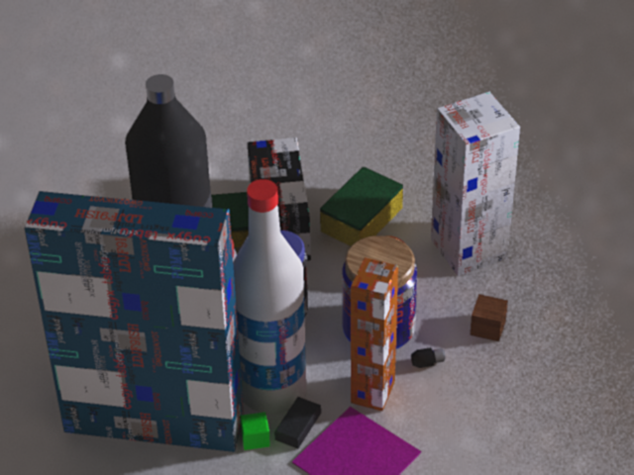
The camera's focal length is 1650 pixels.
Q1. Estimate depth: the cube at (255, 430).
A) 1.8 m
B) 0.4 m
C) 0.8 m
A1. A

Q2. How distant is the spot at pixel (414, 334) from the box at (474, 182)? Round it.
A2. 0.2 m

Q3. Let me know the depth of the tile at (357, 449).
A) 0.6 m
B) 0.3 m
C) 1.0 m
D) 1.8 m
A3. D

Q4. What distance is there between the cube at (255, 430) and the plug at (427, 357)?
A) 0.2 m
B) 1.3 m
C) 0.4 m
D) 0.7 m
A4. A

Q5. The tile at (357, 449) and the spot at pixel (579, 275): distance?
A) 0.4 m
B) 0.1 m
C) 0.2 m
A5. A

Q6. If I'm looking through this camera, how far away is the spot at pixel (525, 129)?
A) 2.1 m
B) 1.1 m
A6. A

